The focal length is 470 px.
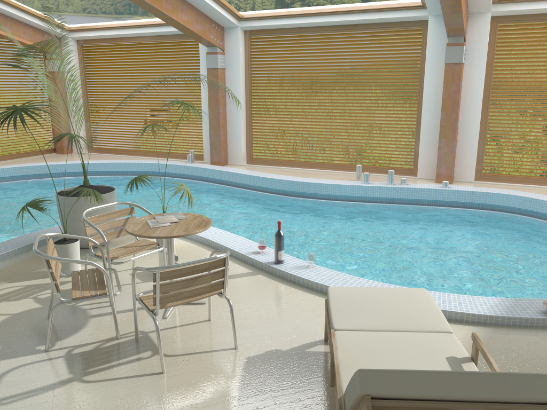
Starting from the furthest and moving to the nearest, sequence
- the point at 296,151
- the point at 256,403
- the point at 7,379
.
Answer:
the point at 296,151
the point at 7,379
the point at 256,403

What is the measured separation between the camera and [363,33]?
382 inches

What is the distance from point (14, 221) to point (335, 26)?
6.98 m

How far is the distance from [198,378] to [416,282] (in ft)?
9.64

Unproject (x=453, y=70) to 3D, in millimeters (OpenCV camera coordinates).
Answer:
(3222, -2411, 8467)

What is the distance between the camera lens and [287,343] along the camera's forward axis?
136 inches

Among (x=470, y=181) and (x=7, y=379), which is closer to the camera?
(x=7, y=379)

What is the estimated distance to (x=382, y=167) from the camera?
33.5ft

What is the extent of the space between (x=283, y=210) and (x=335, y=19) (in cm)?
413

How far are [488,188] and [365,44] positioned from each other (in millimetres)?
3867

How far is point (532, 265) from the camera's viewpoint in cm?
563

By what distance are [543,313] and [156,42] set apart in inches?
422

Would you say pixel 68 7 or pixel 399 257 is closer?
pixel 399 257

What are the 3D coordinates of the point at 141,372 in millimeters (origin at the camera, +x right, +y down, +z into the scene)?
(-865, 1101, 3114)

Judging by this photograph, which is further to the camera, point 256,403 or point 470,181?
point 470,181

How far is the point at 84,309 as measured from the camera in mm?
3984

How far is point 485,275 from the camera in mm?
5333

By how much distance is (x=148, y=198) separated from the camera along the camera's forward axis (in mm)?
8987

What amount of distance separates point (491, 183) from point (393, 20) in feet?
11.9

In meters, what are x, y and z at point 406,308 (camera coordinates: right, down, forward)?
(0.85, 0.66, 3.02)

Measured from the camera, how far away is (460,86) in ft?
27.8

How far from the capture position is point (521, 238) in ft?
21.7

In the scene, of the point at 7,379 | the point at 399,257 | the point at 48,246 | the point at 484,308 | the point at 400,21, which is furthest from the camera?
the point at 400,21
